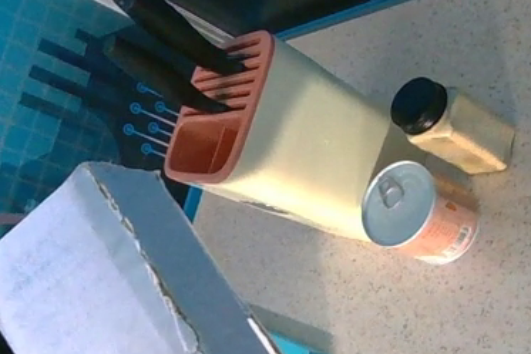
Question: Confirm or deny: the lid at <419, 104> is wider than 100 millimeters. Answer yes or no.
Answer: No.

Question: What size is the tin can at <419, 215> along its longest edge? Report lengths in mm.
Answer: Around 95 millimeters, longest side.

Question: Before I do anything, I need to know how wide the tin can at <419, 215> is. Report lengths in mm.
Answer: Looks like 65 millimeters.

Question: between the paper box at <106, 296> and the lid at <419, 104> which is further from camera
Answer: Looks like the lid.

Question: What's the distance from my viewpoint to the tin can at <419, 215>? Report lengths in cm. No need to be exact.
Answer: Somewhere near 44 centimeters.

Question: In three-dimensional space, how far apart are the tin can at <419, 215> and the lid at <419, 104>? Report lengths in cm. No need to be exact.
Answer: It's about 9 centimeters.

